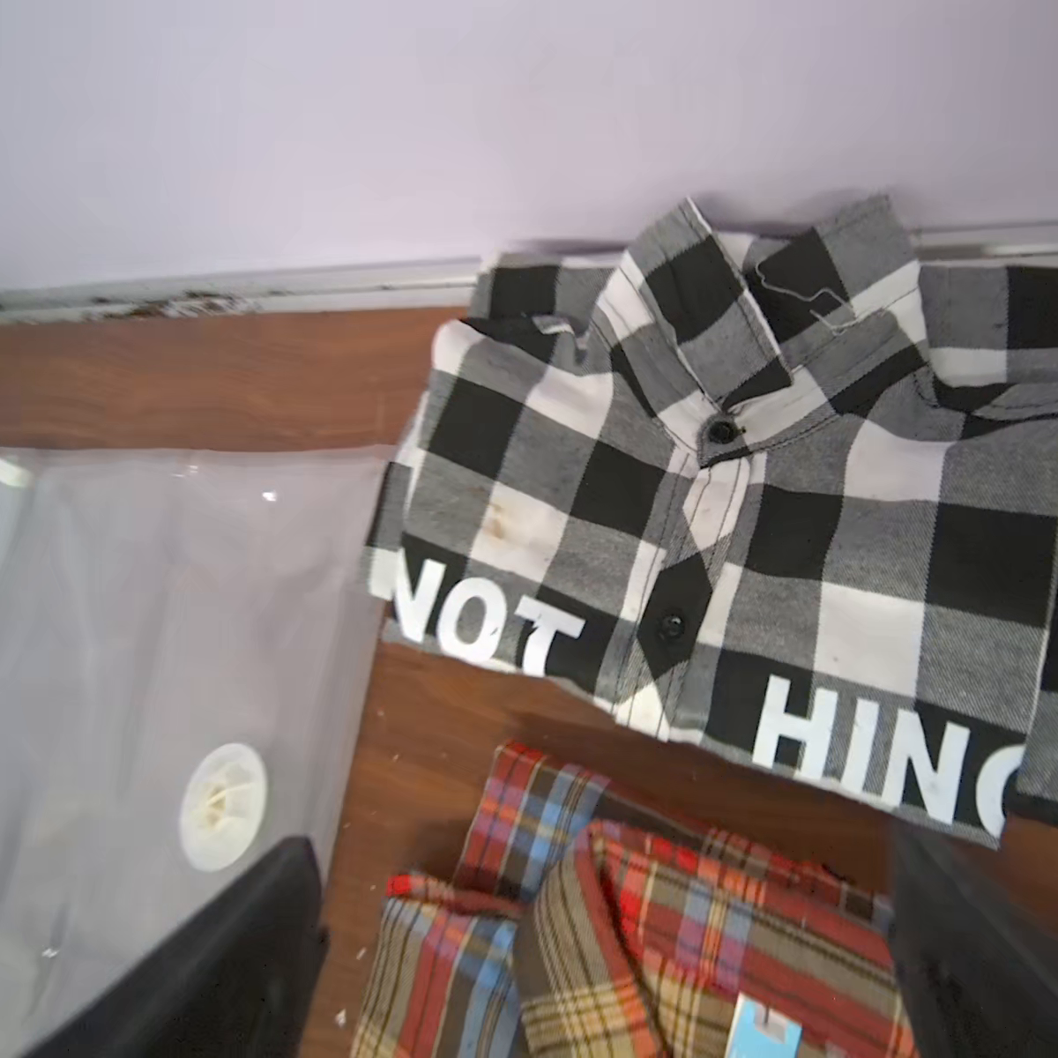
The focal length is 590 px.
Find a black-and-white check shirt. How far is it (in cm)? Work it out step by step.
Pixel: (763, 548)
Opposite edges: (710, 749), (892, 208)
Span in pixels = √((892 - 710)² + (749 - 208)²) = 571 px
Physical span ≈ 22.9 cm
Distance = focal length · physical span / span in pixels = 590 · 22.9 / 571 = 23.7 cm
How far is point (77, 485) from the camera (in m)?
0.416
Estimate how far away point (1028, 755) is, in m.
0.211
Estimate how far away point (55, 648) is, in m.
0.360
